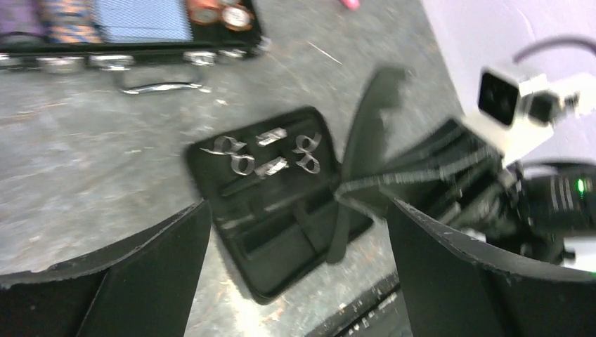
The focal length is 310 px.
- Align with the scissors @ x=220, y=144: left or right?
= left
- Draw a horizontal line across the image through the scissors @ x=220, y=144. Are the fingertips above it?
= no
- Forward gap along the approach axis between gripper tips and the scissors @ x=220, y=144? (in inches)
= 7
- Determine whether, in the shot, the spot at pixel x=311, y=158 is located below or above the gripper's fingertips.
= above
